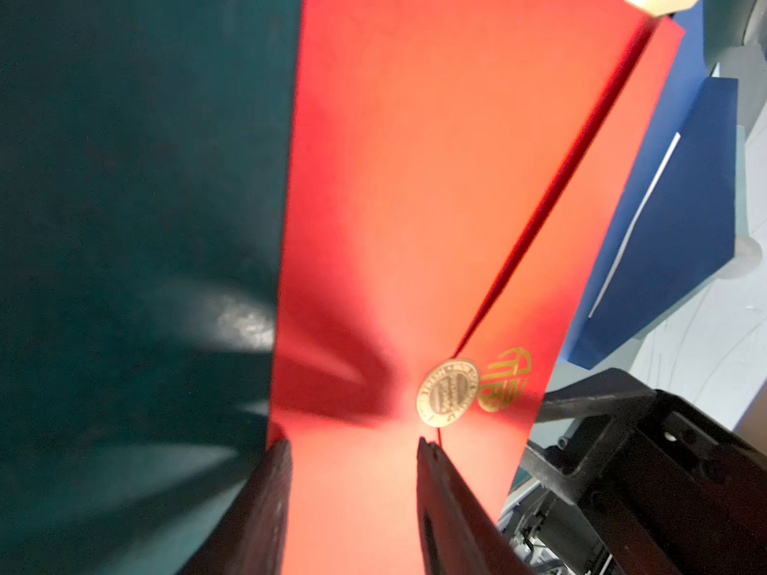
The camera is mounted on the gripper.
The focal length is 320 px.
Q: If the end effector travels 9 millimetres straight along where it's pointed, does it stop short of the red envelope located at 453,100?
A: yes
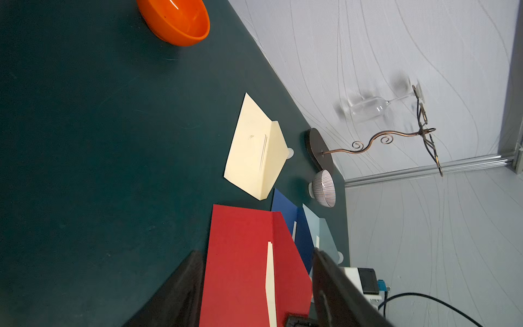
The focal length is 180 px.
Q: If the end effector travels 400 millimetres straight along where it's pointed, does it stop short of the red envelope?
A: no
